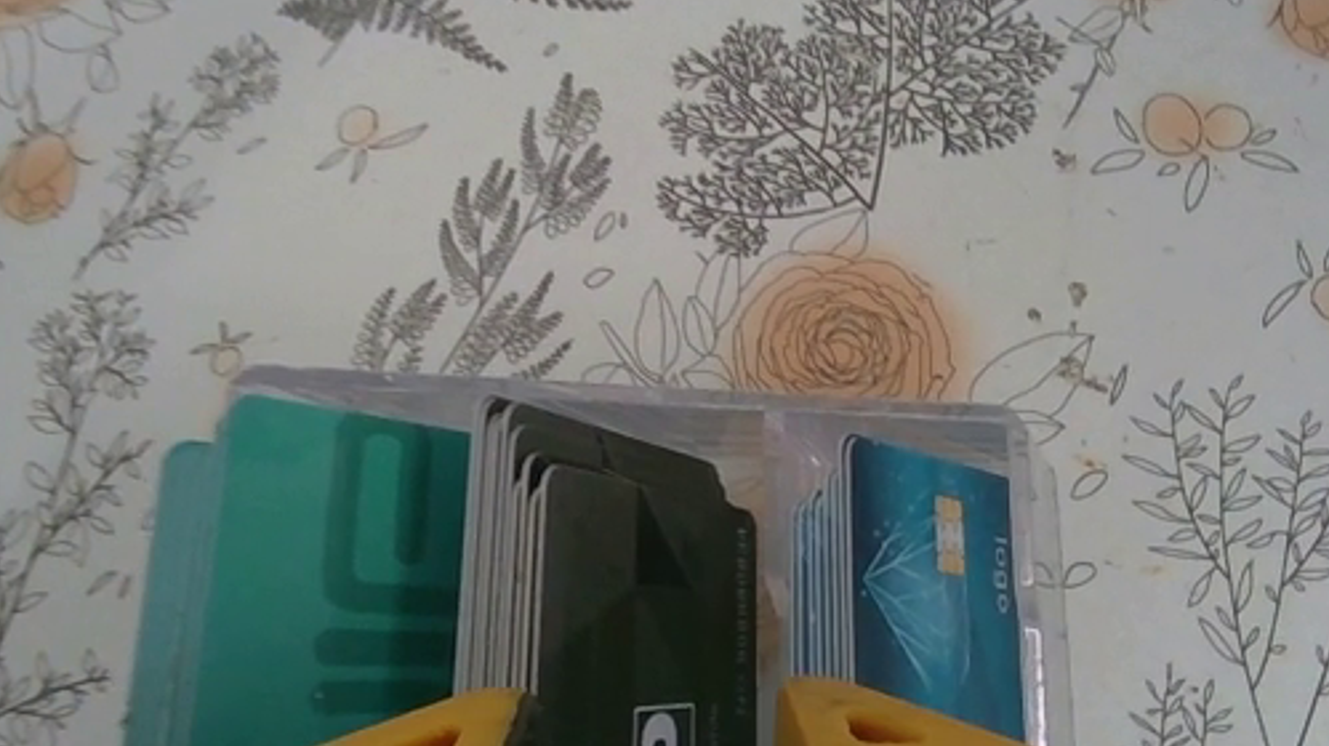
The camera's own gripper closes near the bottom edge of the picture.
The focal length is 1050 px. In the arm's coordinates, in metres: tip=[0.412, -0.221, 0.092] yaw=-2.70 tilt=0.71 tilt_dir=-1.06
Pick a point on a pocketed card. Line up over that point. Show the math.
Pocketed card: pixel (938, 640)
Where the gripper would land: (673, 708)
Offset right in the picture ≈ 0.036 m
Offset up in the picture ≈ 0.007 m
Picture right, in the arm's axes = (cos(yaw), sin(yaw)) = (cos(-2.70), sin(-2.70)) = (-0.904, -0.427)
Picture up, in the arm's axes = (-sin(yaw), cos(yaw)) = (0.427, -0.904)
Move = offset right × picture right + offset up × picture up = 0.036 × (-0.904, -0.427) + 0.007 × (0.427, -0.904) = (-0.030, -0.022) m
Goal = tip + move = (0.412, -0.221) + (-0.030, -0.022) = (0.382, -0.243) m
Distance to move = √((-0.030)² + (-0.022)²) = 0.037 m
Lined up to begin with (within 0.02 m)? 0.037 ≥ 0.02, so no
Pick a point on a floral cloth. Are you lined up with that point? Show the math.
Floral cloth: pixel (1021, 59)
Where the gripper would land: (673, 708)
Offset right in the picture ≈ 0.067 m
Offset up in the picture ≈ 0.116 m
Picture right, in the arm's axes = (cos(yaw), sin(yaw)) = (cos(-2.70), sin(-2.70)) = (-0.904, -0.427)
Picture up, in the arm's axes = (-sin(yaw), cos(yaw)) = (0.427, -0.904)
Move = offset right × picture right + offset up × picture up = 0.067 × (-0.904, -0.427) + 0.116 × (0.427, -0.904) = (-0.011, -0.133) m
Goal = tip + move = (0.412, -0.221) + (-0.011, -0.133) = (0.401, -0.354) m
Distance to move = √((-0.011)² + (-0.133)²) = 0.133 m
Lined up (within 0.02 m)? 0.133 ≥ 0.02, so no
